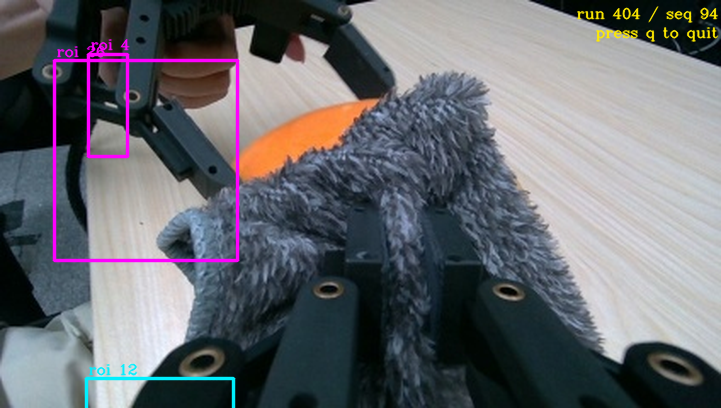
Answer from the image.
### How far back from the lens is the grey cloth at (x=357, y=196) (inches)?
3.6 inches

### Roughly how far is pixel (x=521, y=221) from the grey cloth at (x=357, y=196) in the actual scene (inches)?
1.7 inches

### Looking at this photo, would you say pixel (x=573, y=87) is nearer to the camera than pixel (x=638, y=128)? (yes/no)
no

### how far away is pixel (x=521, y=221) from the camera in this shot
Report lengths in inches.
3.8 inches

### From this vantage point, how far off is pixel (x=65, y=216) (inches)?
47.4 inches

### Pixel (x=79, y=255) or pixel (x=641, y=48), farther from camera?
pixel (x=79, y=255)

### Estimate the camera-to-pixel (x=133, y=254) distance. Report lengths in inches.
8.9 inches

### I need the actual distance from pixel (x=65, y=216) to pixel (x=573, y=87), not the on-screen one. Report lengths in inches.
57.3 inches

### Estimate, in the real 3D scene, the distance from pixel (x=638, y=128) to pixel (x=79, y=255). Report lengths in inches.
52.6 inches

